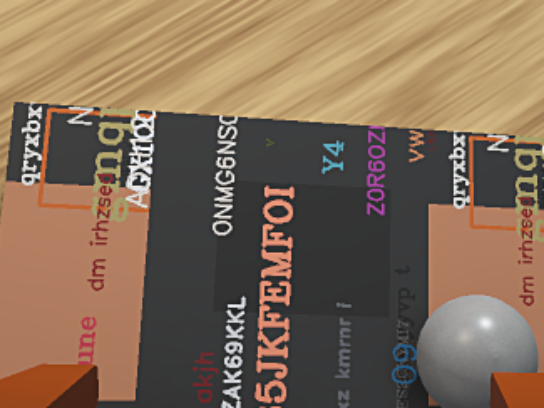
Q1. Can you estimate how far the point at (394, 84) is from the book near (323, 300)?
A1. 7.5 cm.

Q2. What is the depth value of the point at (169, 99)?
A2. 29.9 cm.

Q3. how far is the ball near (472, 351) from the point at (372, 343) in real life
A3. 3.7 cm.

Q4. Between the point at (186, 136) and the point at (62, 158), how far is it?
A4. 3.4 cm.

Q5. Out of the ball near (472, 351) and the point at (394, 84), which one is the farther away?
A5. The point at (394, 84).

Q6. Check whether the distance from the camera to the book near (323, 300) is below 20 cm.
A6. No.

